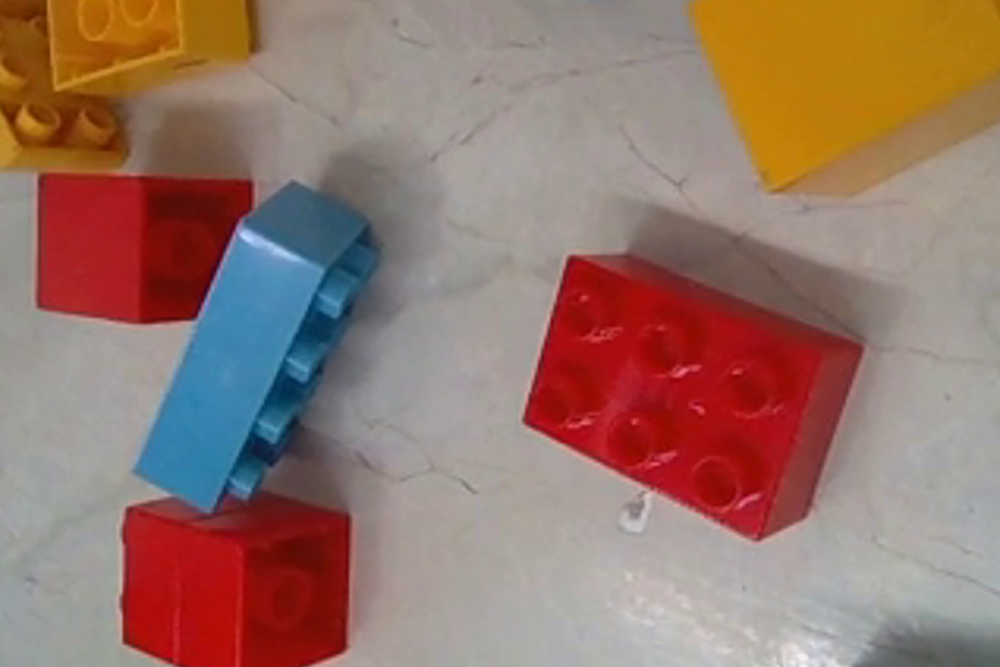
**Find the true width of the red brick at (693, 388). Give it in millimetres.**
34 millimetres

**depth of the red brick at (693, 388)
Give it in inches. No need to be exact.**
8 inches

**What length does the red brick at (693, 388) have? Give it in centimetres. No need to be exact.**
5 centimetres

